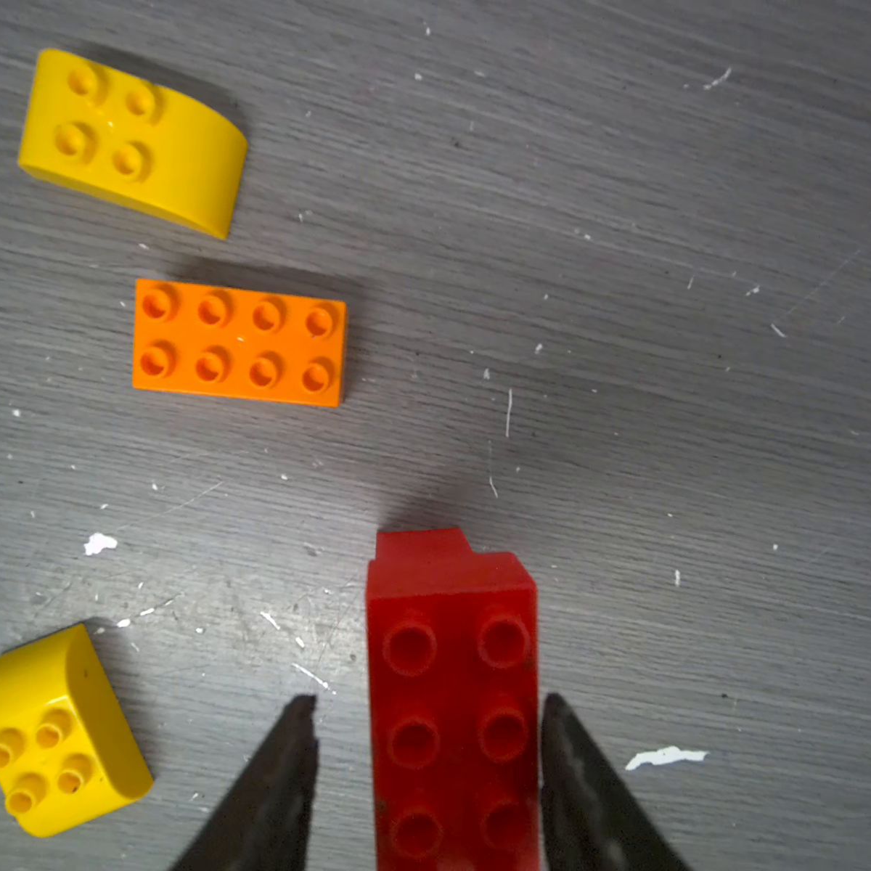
<question>What's the left-right separation from the fingertips to the top red brick located at [455, 680]? Answer in centimetres.</question>
<answer>0.3 centimetres right</answer>
